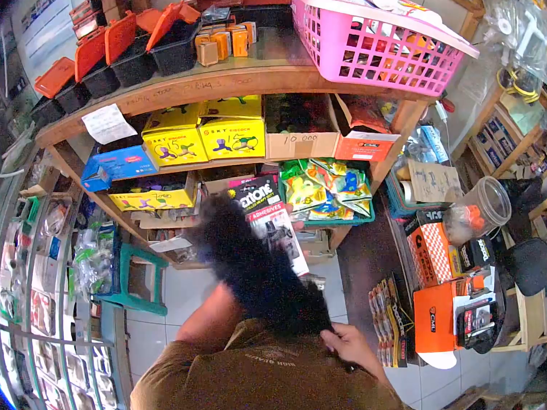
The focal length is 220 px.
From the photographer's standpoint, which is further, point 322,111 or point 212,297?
point 322,111

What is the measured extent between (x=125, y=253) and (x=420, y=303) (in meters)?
1.304

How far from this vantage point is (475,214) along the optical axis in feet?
1.548

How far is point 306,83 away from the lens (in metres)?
0.357

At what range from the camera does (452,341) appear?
0.357 metres

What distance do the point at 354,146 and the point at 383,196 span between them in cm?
31.2

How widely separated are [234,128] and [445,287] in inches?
27.63

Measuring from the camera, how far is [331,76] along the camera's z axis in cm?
29.1

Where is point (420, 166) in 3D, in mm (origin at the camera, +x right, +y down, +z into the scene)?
(464, -124, 586)

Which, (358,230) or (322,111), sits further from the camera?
(358,230)

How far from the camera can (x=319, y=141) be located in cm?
53.5

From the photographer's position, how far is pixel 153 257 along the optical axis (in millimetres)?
1204

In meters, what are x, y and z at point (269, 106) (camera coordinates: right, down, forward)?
(-0.015, -0.319, 0.671)

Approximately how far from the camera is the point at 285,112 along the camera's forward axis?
646 millimetres

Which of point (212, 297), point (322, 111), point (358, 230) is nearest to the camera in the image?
point (212, 297)

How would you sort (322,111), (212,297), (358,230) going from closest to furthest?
(212,297), (322,111), (358,230)

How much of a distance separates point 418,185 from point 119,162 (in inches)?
34.35

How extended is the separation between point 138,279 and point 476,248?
1.626m

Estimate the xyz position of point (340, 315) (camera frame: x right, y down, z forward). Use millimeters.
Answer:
(416, 702, 1234)

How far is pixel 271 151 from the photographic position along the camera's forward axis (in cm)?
56.1

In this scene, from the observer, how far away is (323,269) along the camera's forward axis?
1292mm

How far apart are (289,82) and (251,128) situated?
0.532ft
